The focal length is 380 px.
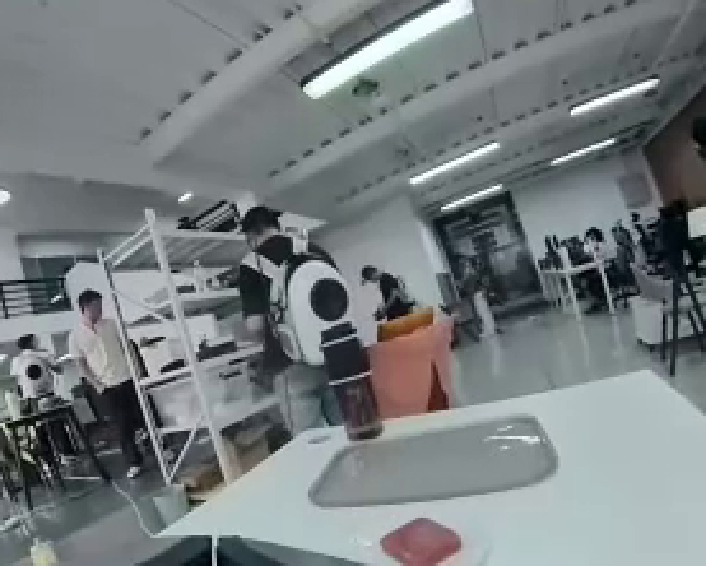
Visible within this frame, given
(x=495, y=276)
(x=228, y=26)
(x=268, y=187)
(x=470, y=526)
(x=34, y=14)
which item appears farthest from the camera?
(x=495, y=276)

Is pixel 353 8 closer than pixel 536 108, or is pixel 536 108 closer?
pixel 353 8

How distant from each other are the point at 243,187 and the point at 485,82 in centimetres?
265.3

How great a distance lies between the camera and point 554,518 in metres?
0.377

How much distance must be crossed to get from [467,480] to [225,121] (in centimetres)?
331.9

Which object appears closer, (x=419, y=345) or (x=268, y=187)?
(x=419, y=345)

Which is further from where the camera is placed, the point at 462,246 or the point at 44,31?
the point at 462,246

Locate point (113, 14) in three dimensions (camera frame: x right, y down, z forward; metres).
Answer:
(-1.140, -1.527, 1.624)

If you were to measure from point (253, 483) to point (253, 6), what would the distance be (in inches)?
99.54

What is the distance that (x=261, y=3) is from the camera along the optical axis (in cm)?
208.0

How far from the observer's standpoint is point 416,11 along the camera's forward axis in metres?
2.206

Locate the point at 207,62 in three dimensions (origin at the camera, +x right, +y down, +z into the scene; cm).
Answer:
(-87.9, -153.9, 236.4)

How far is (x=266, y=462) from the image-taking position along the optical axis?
79.5 cm

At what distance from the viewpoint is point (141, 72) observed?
7.031 feet

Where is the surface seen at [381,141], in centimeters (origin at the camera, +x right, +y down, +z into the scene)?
(37.5, -165.9, 465.6)

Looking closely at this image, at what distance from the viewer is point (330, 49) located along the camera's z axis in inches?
109.54

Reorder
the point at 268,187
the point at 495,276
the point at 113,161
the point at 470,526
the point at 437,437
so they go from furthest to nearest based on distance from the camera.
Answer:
the point at 495,276
the point at 268,187
the point at 113,161
the point at 437,437
the point at 470,526

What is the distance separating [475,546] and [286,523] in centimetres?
27.2

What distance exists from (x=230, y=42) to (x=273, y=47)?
11.26 inches

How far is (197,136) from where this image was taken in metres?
3.145

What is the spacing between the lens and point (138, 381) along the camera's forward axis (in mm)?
2154

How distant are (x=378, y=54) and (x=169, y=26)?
4.218ft

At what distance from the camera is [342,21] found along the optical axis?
7.322 ft
